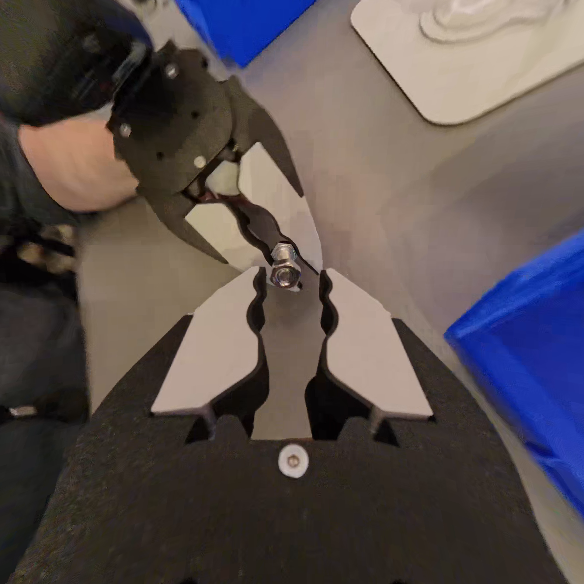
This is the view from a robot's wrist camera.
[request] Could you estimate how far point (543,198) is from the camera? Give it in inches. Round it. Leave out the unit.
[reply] 7
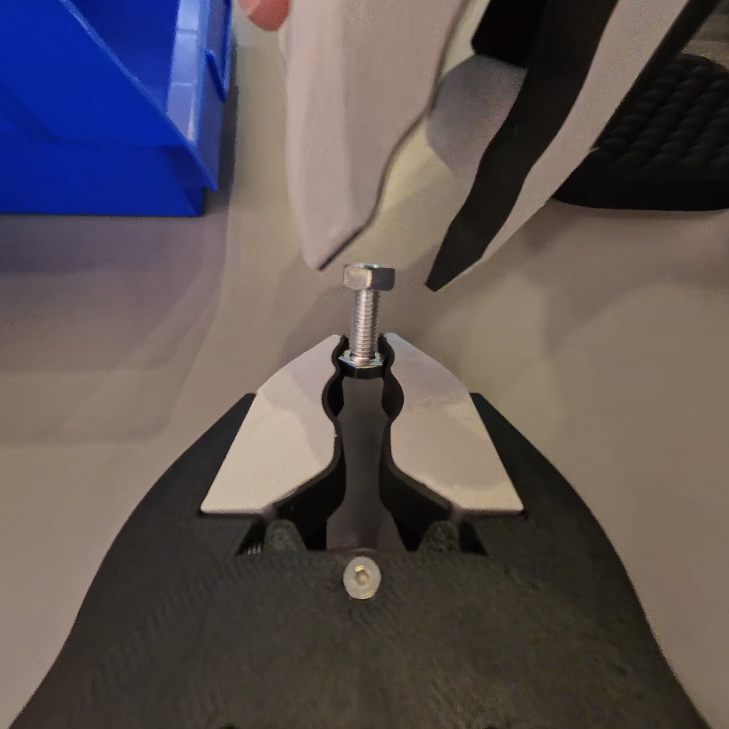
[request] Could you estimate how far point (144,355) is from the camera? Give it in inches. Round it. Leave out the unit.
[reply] 6
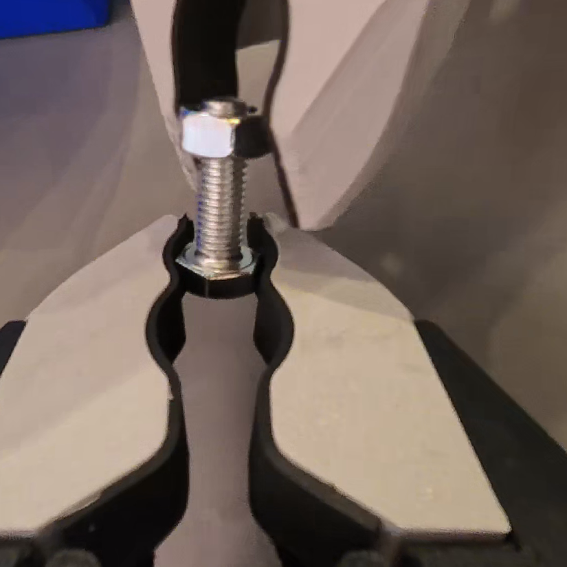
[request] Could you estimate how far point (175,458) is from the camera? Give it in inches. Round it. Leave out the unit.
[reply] 3
